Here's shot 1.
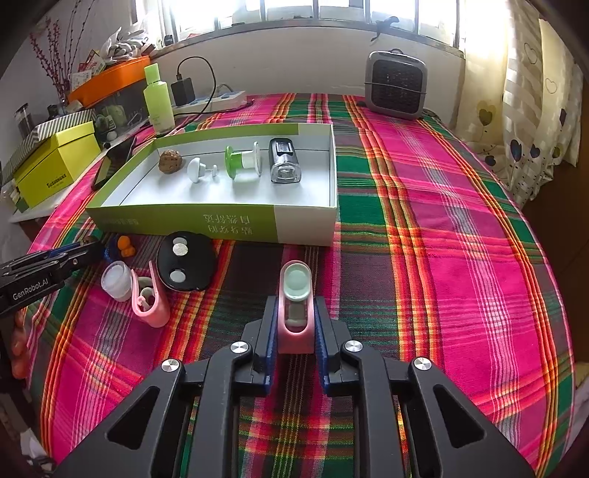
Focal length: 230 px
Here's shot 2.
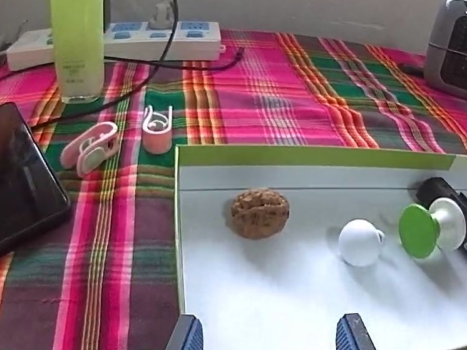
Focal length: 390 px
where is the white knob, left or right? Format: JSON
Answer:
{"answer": "right"}
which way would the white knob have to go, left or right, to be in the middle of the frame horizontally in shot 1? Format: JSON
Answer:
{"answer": "right"}
